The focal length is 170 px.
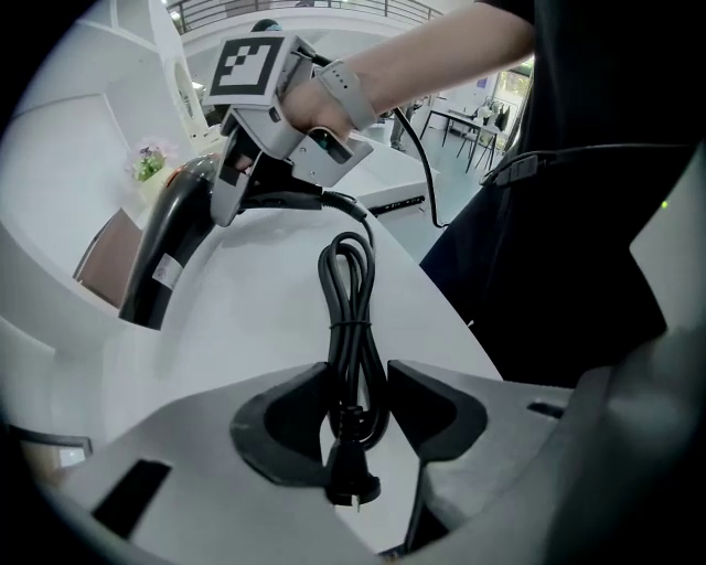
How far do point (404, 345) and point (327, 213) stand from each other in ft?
0.639

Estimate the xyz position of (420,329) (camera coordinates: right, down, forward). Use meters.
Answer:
(0.059, 0.042, 0.141)

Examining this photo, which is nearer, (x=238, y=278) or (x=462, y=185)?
(x=238, y=278)

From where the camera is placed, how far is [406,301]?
155 mm

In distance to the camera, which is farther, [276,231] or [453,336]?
[276,231]

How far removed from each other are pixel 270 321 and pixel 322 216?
153mm

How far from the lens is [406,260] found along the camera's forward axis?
0.181 meters

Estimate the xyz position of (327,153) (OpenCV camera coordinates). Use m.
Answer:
(-0.025, -0.116, 0.128)

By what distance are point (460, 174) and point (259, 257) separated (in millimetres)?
3232

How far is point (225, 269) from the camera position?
0.166 m

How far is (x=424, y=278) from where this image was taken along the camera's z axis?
170 mm

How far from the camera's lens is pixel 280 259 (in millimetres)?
174

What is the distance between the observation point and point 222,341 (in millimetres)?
124

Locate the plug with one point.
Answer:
(353, 486)

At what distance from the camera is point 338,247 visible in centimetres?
13.9

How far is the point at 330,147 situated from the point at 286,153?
0.136 ft

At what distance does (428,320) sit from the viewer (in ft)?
0.476

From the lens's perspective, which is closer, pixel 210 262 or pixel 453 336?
pixel 453 336
